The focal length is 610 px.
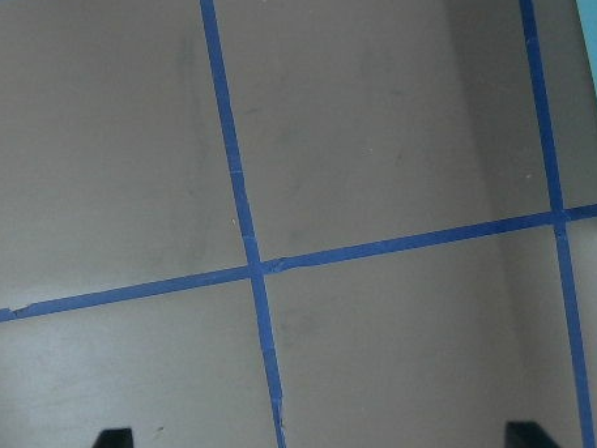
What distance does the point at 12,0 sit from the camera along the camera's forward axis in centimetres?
44.3

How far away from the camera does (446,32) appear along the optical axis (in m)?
0.466

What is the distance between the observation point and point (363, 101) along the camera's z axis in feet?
1.529

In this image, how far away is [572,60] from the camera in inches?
18.67

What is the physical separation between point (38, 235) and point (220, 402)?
0.191m

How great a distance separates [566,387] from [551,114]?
0.708 feet

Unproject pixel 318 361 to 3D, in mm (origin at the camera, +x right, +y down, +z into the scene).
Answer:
(15, 108, 479)

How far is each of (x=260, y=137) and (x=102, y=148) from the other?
4.74 inches

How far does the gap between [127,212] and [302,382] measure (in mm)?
190

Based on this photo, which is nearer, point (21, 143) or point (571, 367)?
point (21, 143)

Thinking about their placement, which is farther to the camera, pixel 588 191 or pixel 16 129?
pixel 588 191

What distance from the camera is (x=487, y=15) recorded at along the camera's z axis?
0.468 m

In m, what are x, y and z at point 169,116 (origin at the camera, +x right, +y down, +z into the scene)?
(-0.098, -0.081, 0.457)

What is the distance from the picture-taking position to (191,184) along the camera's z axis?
462mm

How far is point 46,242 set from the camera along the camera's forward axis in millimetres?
458

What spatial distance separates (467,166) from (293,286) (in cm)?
16.3

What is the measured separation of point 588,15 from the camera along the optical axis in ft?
1.460

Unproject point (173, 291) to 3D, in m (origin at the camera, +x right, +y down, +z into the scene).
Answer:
(-0.097, 0.053, 0.467)

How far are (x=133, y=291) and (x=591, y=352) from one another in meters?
0.363

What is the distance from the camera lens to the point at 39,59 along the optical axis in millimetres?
448

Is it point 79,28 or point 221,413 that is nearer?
point 79,28
